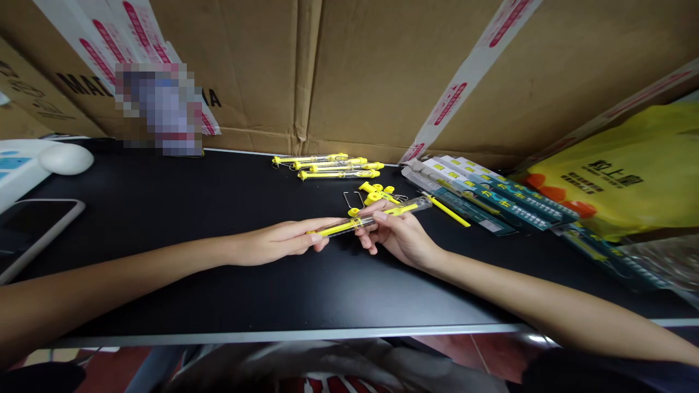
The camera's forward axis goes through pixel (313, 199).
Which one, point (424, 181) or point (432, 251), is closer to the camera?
point (432, 251)

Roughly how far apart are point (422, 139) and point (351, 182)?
0.632 ft

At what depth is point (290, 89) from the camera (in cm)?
28.5

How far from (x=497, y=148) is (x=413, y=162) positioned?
0.210 meters

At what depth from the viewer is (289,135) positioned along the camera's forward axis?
364 millimetres

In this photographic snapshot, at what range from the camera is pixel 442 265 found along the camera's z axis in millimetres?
207

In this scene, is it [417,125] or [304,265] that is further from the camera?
[417,125]

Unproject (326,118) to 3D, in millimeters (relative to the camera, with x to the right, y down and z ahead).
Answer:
(24, -205, 337)

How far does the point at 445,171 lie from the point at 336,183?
0.202 meters

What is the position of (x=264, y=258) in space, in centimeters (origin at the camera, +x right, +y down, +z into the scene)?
(-5.1, 7.9, 18.4)

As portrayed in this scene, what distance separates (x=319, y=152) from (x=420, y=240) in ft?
1.005

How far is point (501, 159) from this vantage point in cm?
43.1

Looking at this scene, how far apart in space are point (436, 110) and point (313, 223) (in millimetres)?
348

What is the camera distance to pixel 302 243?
0.641 ft

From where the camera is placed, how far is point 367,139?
37.8cm

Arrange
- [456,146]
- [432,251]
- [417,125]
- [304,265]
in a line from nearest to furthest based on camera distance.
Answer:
[432,251] < [304,265] < [417,125] < [456,146]

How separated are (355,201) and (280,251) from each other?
0.193 m

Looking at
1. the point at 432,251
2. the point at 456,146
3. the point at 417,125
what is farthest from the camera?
the point at 456,146

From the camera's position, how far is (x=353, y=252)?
25.9 cm

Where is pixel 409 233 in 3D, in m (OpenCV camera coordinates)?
(0.107, 0.049, 0.200)

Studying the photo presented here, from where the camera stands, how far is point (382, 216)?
20.6 cm

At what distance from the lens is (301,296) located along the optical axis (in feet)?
0.872
